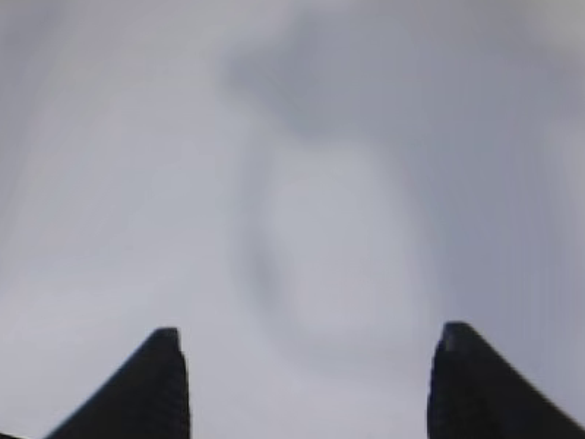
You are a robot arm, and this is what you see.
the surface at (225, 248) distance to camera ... 14 inches
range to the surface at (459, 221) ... 14 inches
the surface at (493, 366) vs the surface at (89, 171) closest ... The surface at (493, 366)
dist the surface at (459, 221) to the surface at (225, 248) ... 5 inches
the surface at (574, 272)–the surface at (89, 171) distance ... 10 inches
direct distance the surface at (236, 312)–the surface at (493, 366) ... 11 inches
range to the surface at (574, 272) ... 14 inches
